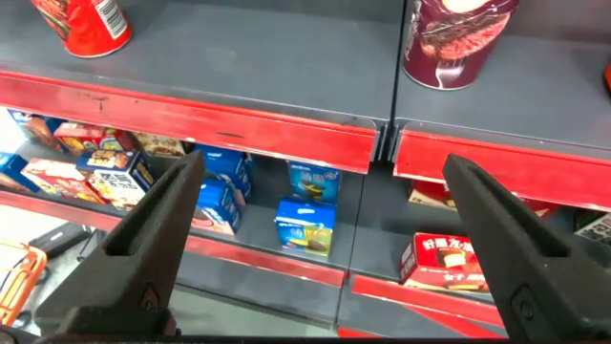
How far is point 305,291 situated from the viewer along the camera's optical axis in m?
0.870

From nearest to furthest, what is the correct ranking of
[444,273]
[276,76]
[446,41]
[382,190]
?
[446,41], [276,76], [444,273], [382,190]

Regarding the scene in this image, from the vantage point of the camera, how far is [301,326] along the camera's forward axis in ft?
3.003

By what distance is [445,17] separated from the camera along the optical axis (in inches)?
8.29

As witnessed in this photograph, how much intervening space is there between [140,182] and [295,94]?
413mm

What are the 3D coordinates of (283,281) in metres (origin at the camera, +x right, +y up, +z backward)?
(-0.058, -0.311, -0.901)

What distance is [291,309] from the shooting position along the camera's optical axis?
83.6cm

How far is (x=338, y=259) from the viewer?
22.21 inches

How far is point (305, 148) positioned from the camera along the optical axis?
0.849ft

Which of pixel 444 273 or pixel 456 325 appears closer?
pixel 444 273

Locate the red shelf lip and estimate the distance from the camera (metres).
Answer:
[239,129], 0.263 metres

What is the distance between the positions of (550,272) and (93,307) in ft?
0.322

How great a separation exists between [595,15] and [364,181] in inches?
16.57

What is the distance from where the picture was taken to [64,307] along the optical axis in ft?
0.207

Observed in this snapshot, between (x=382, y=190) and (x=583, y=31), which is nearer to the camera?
(x=583, y=31)

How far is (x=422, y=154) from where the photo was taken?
9.48 inches

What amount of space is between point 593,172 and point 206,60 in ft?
1.044

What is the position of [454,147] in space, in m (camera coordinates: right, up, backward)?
(0.114, 0.019, -0.235)
